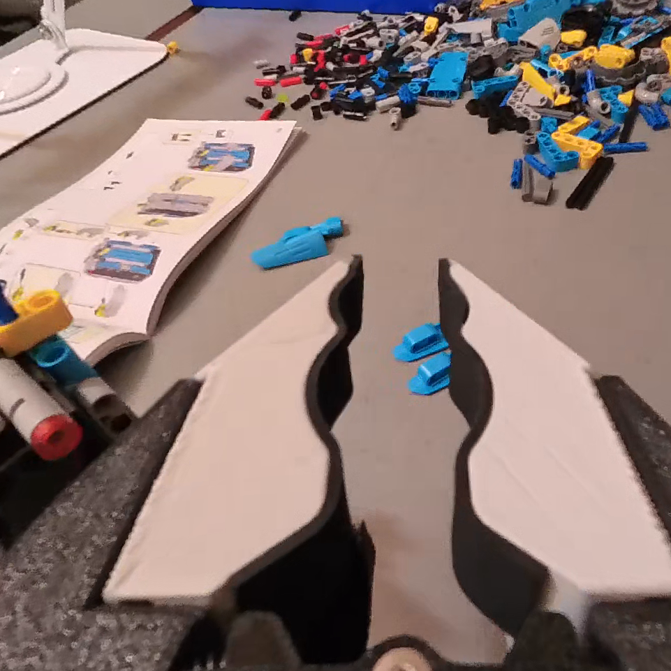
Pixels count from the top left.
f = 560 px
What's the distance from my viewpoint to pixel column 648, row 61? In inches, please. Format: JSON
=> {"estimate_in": 13.6}
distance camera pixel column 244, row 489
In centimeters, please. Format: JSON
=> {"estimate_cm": 7.8}
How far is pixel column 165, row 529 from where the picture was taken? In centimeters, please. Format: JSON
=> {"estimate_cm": 7.4}
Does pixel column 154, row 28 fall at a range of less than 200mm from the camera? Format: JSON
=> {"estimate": false}
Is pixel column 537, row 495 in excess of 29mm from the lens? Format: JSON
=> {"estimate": true}
